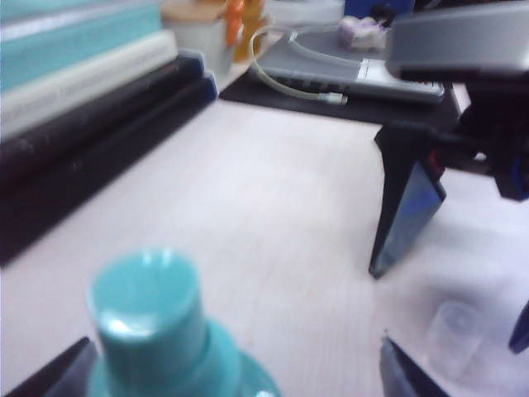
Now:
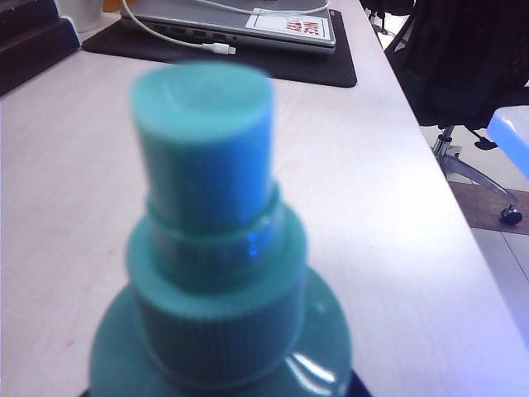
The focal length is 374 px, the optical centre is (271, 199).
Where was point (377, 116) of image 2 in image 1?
hidden
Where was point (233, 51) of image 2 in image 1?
[346, 100]
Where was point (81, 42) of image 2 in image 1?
[219, 93]
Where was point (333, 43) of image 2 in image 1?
[440, 95]
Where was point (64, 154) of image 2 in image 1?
[221, 188]
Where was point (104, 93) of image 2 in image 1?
[243, 137]
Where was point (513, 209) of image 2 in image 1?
out of view
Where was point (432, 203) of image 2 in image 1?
out of view
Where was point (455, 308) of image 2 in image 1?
out of view
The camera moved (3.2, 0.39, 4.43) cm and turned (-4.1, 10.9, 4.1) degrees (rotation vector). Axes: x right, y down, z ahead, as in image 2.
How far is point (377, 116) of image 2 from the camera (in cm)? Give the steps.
Match in image 1: hidden, so can't triangulate
Estimated depth ~ 31.2 cm
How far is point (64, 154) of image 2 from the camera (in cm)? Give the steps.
Match in image 1: (221, 188)
Lens distortion: small
Corrected for the turn = (221, 188) rotated by (4.1, -10.9, -4.1) degrees = (144, 166)
Disparity in x = 144 - 64 = 80 px
Pixels from centre = 144 - 271 = -127 px
Depth = (focal length * move right - pixels from centre * move ahead) / disparity = (374 * 3.2 - (-127) * 4.43) / 80 = (1196.8 - (-562.61)) / 80 = 1759.41 / 80 = 22.0 cm
